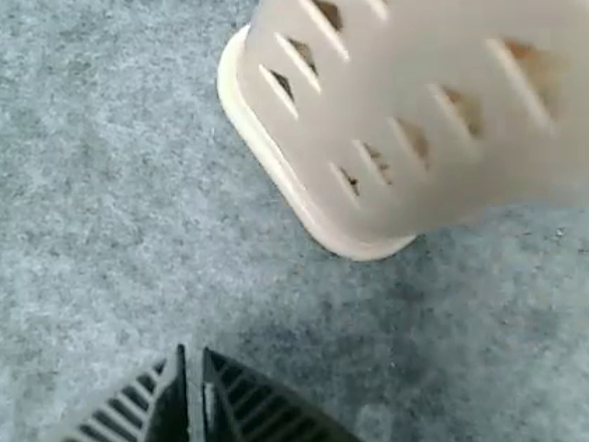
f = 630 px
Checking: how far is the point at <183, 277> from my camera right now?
0.171 metres
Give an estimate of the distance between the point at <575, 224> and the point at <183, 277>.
0.107 metres
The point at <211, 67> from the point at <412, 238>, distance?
0.076 metres
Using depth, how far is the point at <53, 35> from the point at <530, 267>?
0.152 metres
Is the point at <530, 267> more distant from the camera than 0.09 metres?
yes
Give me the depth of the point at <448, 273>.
0.176 metres
